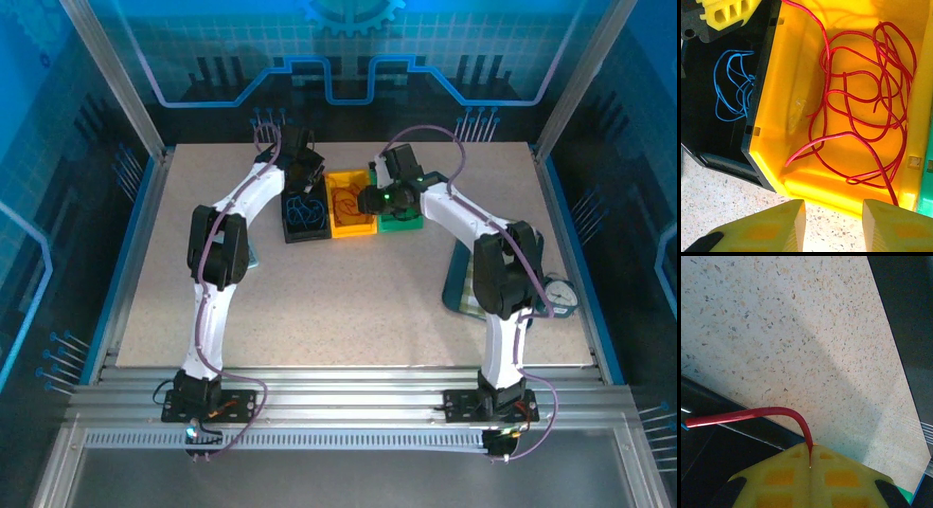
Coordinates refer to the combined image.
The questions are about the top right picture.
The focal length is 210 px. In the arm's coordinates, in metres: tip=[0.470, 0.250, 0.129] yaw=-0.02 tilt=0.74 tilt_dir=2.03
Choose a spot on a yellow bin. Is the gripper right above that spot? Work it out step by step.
Yellow bin: pixel (818, 185)
Spot straight below the gripper: (876, 190)
Error right in the picture ≈ -0.042 m
Error up in the picture ≈ 0.004 m
Picture right, in the arm's axes = (cos(yaw), sin(yaw)) = (cos(-0.02), sin(-0.02)) = (1.000, -0.020)
Picture up, in the arm's axes = (-sin(yaw), cos(yaw)) = (0.020, 1.000)
Move = error right * picture right + error up * picture up = -0.042 * (1.000, -0.020) + 0.004 * (0.020, 1.000) = (-0.042, 0.005) m
Target = tip + move = (0.470, 0.250) + (-0.042, 0.005) = (0.428, 0.255) m
Distance to move = sqrt((-0.042)^2 + 0.005^2) = 0.042 m
Lined up (within 0.02 m)? 0.042 >= 0.02, so no
